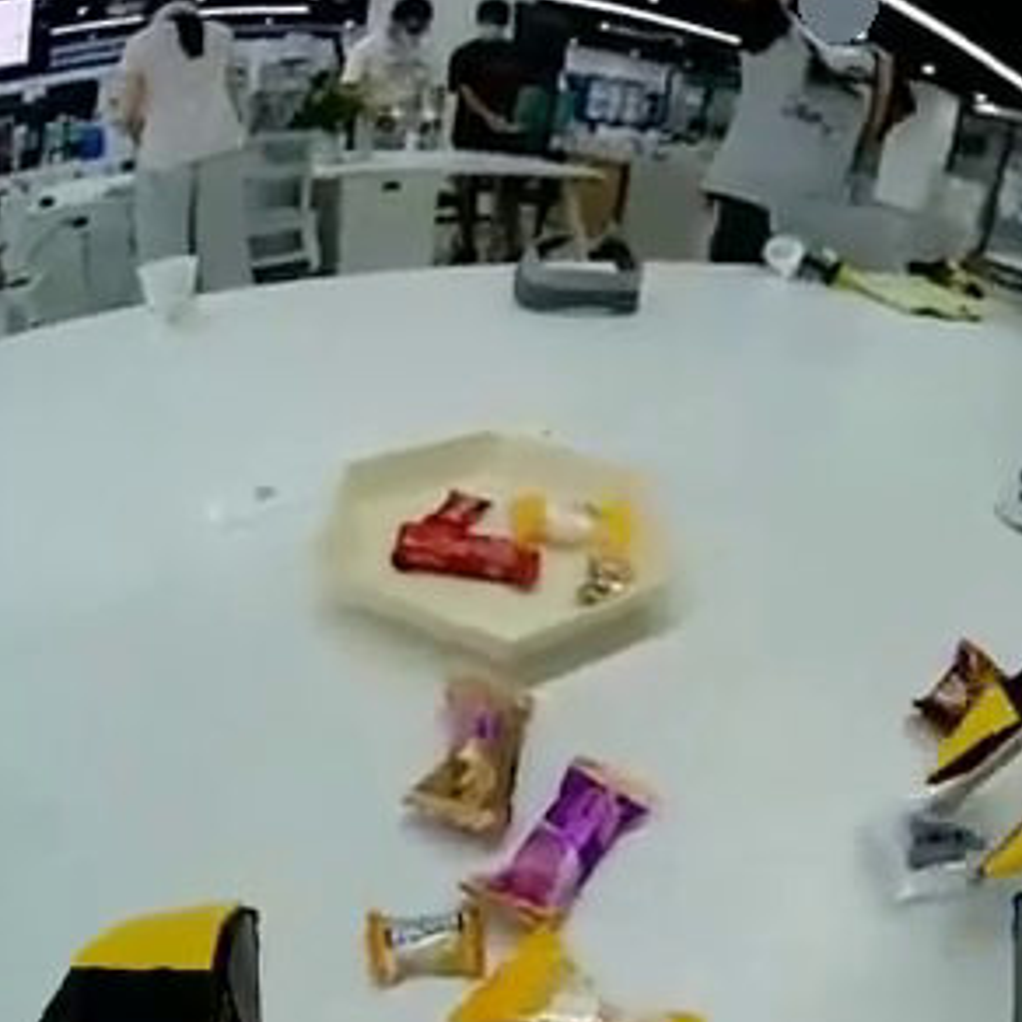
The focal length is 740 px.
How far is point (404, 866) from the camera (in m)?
0.263
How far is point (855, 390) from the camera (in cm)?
81.8
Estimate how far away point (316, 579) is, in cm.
39.7
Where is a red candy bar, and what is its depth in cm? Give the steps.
Pixel: (428, 544)
Edges: (398, 544), (540, 565)
Apparent size = sqrt((540 - 398)^2 + (565 - 544)^2) = 144 px
Actual size: about 8.2 cm
Depth = focal length * actual size / apparent size = 740 * 8.2 / 144 = 42.1 cm
